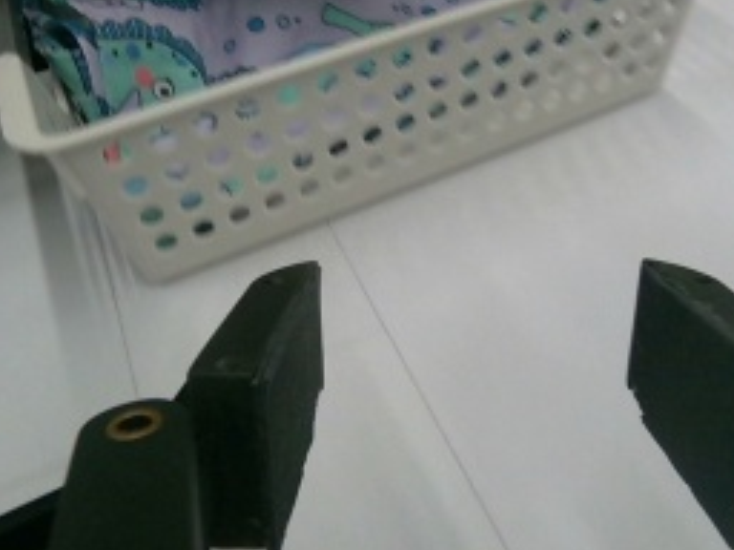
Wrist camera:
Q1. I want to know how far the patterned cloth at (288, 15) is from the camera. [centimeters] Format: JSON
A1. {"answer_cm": 31.1}

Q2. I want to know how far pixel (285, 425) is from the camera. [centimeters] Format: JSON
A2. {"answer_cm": 8.1}

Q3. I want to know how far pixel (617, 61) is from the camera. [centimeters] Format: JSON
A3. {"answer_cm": 27.8}

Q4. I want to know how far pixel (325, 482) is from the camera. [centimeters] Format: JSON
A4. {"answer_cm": 20.7}

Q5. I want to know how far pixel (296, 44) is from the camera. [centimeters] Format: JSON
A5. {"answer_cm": 30.7}

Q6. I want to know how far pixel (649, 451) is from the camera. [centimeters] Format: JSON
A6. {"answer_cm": 19.9}

